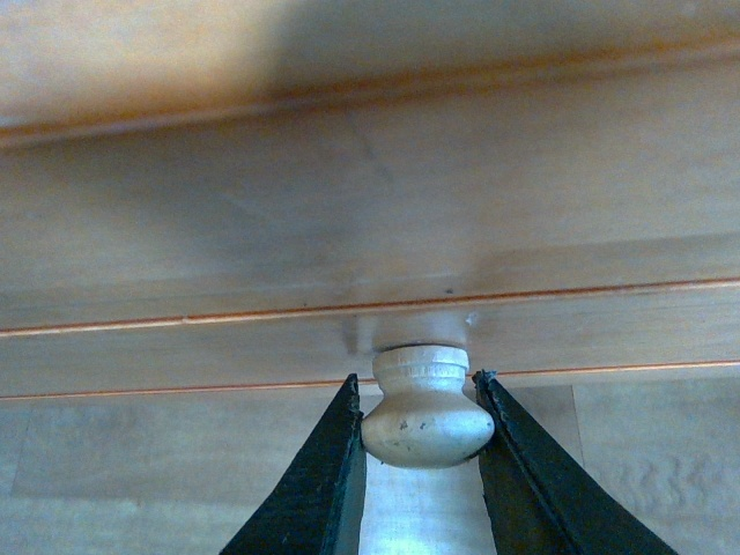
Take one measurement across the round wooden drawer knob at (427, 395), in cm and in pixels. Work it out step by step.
Actual size: about 2.1 cm
Opposite edges: (427, 343), (427, 468)
Apparent size = 468 - 343 = 125 px
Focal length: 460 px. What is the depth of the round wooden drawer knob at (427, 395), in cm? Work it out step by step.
Distance from the camera = focal length * actual size / apparent size = 460 * 2.1 / 125 = 7.7 cm
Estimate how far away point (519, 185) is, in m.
0.046
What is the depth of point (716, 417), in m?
0.369
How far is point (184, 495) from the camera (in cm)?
40.8
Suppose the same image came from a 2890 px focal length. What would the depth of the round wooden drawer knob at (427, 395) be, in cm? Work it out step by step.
Distance from the camera = focal length * actual size / apparent size = 2890 * 2.1 / 125 = 48.6 cm
